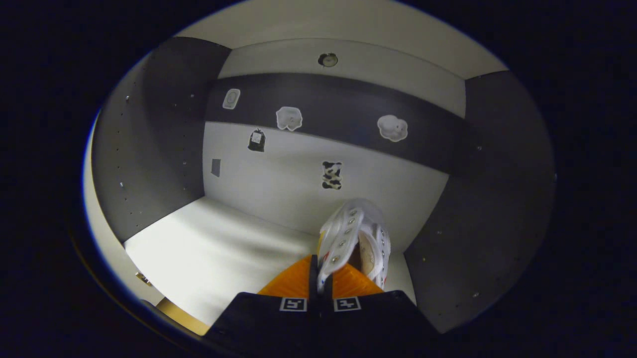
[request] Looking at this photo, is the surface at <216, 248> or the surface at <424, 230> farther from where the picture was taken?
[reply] the surface at <424, 230>
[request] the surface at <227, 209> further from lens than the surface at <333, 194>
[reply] yes
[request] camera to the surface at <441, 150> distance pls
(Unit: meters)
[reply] 0.201m
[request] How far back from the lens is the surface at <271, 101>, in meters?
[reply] 0.225m
